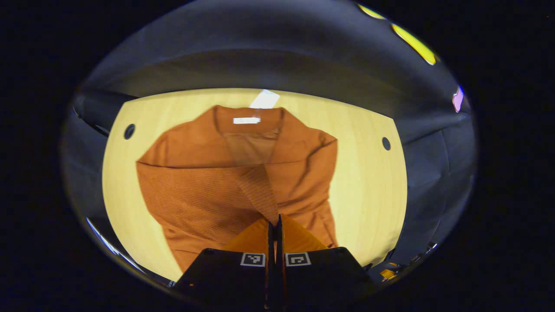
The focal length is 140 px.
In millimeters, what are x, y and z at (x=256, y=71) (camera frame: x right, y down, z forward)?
(-43, -209, 232)

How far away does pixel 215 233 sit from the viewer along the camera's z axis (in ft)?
0.630

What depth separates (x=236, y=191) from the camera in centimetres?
22.0

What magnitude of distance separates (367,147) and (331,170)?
16.5 cm

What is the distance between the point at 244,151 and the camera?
0.265m

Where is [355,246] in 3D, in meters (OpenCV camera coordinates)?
(0.208, 0.264, 0.255)

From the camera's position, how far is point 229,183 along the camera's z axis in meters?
0.223

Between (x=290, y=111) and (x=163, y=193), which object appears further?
(x=290, y=111)

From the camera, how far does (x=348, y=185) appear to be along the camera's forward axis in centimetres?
28.8

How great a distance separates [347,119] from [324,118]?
0.265 ft

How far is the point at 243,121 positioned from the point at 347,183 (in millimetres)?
280

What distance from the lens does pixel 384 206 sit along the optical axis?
0.308 m

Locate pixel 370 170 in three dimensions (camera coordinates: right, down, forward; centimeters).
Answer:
(25.2, 3.3, 31.5)

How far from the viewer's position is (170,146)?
0.236 meters

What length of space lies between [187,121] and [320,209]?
0.356m

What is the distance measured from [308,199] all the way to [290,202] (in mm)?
35

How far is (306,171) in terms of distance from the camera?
10.36 inches

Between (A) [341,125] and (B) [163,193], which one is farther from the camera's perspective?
(A) [341,125]

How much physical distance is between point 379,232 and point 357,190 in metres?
0.213

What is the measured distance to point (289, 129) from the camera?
271mm
